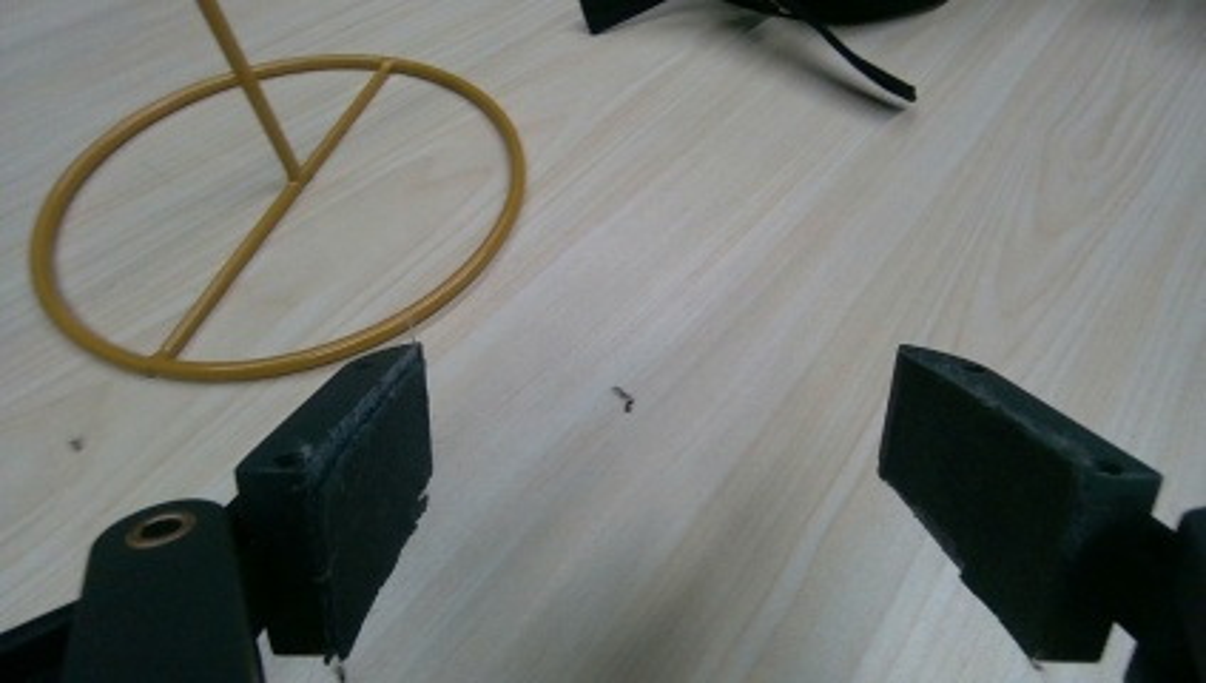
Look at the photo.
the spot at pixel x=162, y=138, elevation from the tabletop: 0.000 meters.
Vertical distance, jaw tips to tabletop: 0.051 meters.
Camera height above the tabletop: 0.148 meters.
